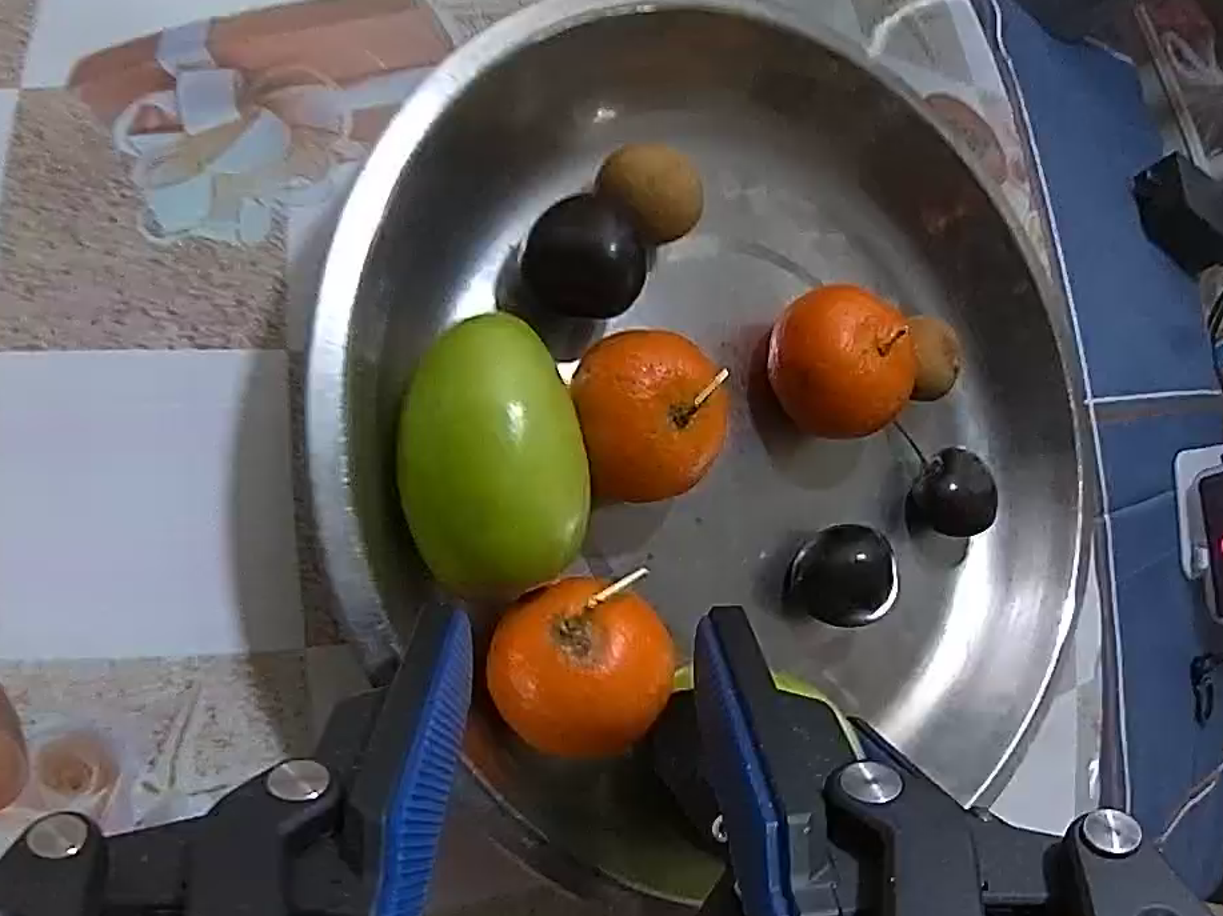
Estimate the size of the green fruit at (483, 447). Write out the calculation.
True size ~ 5.1 cm
Edges: (452, 327), (522, 591)
Apparent size = sqrt((522 - 452)**2 + (591 - 327)**2) = 273 px
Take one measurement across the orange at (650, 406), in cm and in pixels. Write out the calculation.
True size ~ 3.6 cm
Edges: (634, 331), (671, 497)
Apparent size = sqrt((671 - 634)**2 + (497 - 331)**2) = 170 px
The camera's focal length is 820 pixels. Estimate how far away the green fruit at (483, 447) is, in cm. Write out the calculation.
Depth = focal length * true size / apparent size = 820 * 5.1 / 273 = 15.3 cm
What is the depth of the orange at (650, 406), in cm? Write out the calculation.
Depth = focal length * true size / apparent size = 820 * 3.6 / 170 = 17.4 cm
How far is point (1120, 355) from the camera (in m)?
0.317
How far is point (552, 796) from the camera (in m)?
0.150
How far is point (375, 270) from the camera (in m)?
0.147
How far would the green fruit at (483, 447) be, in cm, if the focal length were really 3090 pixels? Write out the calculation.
Depth = focal length * true size / apparent size = 3090 * 5.1 / 273 = 57.7 cm
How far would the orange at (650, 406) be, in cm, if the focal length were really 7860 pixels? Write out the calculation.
Depth = focal length * true size / apparent size = 7860 * 3.6 / 170 = 166.4 cm
